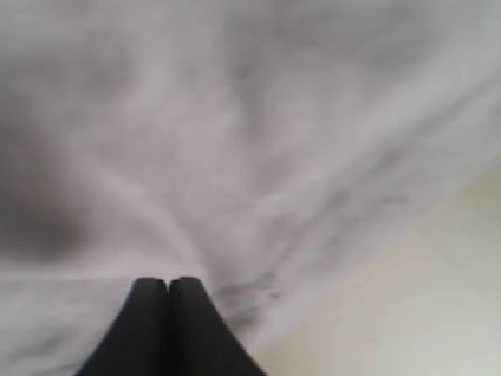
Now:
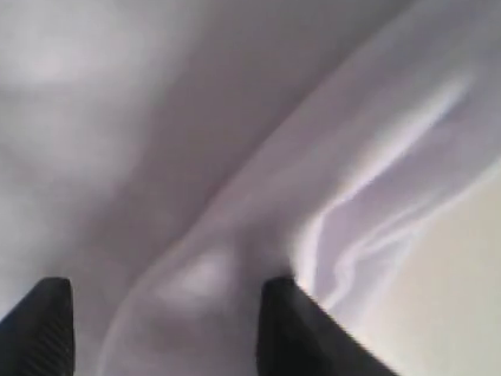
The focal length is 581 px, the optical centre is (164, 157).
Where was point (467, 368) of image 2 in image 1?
[459, 89]
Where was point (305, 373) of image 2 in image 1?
on the gripper
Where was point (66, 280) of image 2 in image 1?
on the gripper
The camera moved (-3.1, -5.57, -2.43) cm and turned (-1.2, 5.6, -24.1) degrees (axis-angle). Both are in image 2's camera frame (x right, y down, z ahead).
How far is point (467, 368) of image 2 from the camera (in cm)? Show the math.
Match in image 1: (459, 89)
Lens distortion: small
With the camera's turn undone = (459, 89) rotated by (1.2, -5.6, 24.1) degrees = (397, 190)
Shift in y = 190 - 368 = -178 px
Pixels from centre = 190 - 157 = 33 px
Depth = (focal length · move down - pixels from centre · move ahead) / shift = (581 · (-5.57) - 33 · (-2.43)) / (-178) = (-3236.17 - (-80.19)) / (-178) = -3155.98 / (-178) = 17.7 cm
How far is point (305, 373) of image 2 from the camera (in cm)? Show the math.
Match in image 1: it moves with the camera, so can't triangulate
Estimated depth ≈ 8.9 cm
